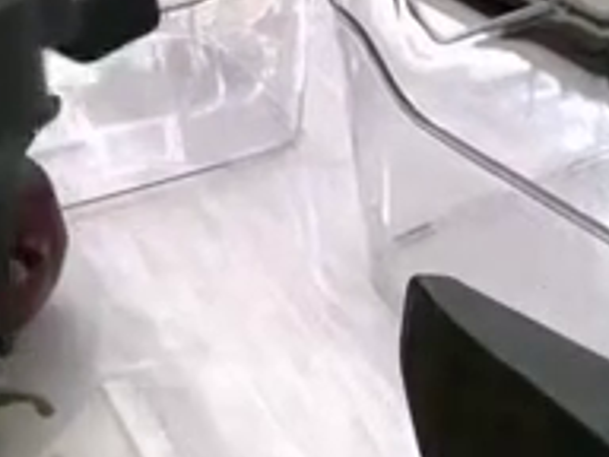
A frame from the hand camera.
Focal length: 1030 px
Estimate the camera's range to point (601, 239). Report lengths in centimetres.
Answer: 41.4 centimeters.
Please estimate how far point (597, 369) lies from point (268, 268). Report lengths in centimetres.
Answer: 31.8 centimeters.
how far point (280, 138) from point (464, 407)
Report lengths in centimetres.
Answer: 38.2 centimeters.
does point (268, 268) exceed 80 centimeters in distance from the camera
(yes/no)
Answer: No.
What's the camera's distance to point (464, 407), in centimetres?
Answer: 9.7 centimeters.
